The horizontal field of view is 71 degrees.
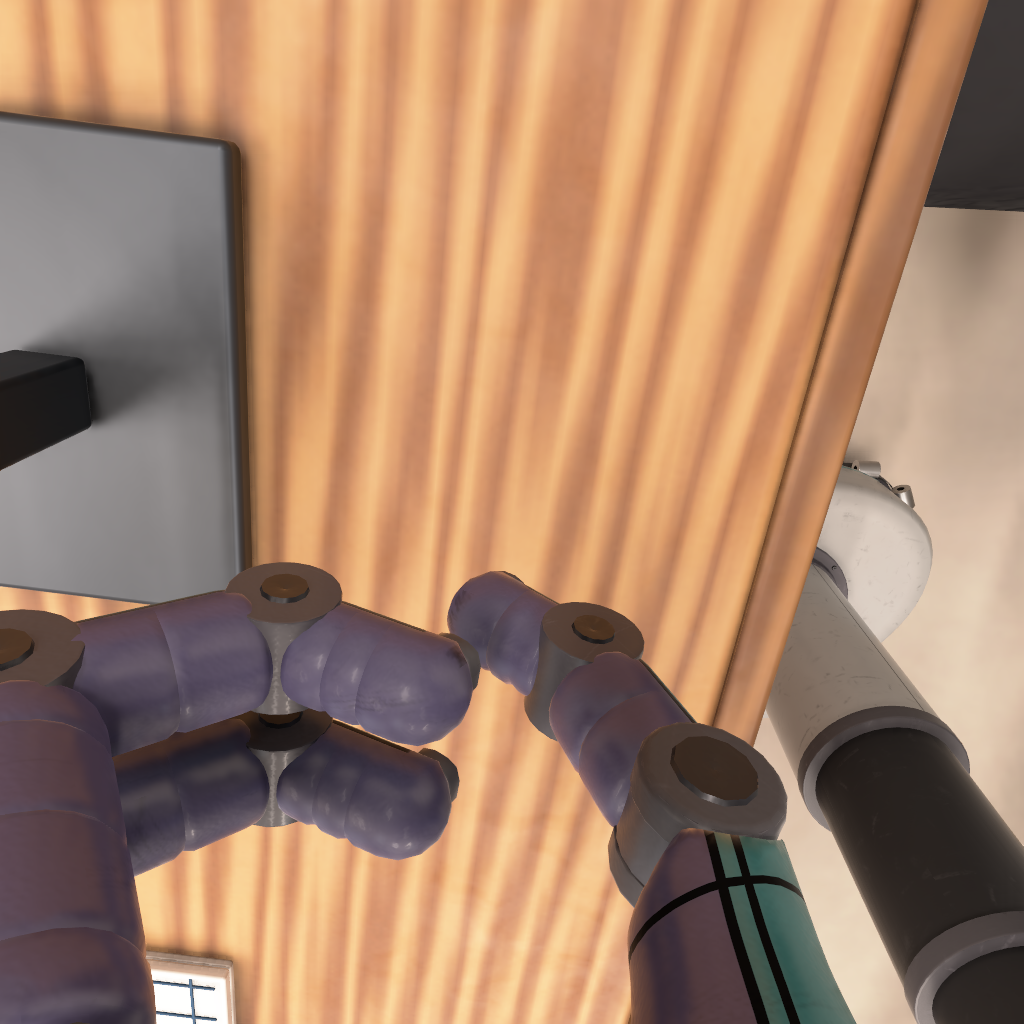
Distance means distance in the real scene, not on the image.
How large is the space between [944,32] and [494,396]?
0.664ft

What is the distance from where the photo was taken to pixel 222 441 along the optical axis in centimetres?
29.9

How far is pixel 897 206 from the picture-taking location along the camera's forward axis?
26.7 cm

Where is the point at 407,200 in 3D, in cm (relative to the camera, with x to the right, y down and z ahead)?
(-4.0, -11.9, 27.4)

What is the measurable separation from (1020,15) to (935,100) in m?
0.33

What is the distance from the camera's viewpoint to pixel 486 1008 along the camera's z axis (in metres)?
0.46

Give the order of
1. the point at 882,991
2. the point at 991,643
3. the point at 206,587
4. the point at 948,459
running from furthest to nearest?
1. the point at 882,991
2. the point at 991,643
3. the point at 948,459
4. the point at 206,587

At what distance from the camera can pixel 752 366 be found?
0.29 m

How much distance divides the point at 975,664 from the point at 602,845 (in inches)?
48.55

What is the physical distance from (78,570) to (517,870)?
28.0 centimetres

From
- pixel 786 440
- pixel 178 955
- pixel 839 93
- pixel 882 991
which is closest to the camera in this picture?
pixel 839 93

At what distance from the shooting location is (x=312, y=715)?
0.245 ft

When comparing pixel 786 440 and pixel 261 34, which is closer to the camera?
pixel 261 34

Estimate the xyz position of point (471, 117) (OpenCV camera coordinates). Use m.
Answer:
(-0.015, -0.144, 0.262)

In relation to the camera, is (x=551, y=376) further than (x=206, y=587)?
No

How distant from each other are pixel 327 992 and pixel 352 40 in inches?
20.41

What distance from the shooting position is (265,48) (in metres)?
0.26

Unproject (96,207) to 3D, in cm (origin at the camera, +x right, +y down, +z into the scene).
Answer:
(-15.4, -11.3, 26.5)

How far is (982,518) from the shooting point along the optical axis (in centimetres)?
121.3

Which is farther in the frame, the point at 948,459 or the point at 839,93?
the point at 948,459

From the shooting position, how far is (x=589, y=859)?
0.40 meters

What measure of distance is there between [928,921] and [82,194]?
0.66 meters

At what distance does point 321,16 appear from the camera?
25.2 centimetres
